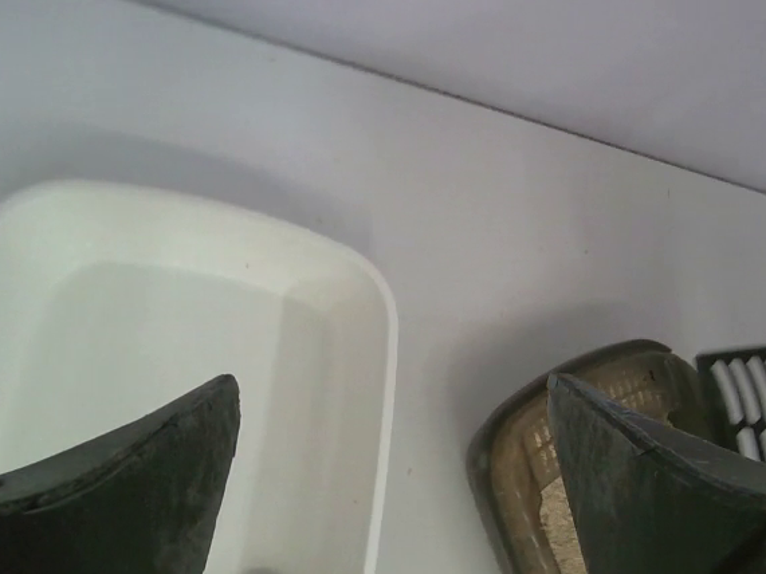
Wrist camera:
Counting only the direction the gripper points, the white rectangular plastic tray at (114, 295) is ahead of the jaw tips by 19.1cm.
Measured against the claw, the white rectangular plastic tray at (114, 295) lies left.
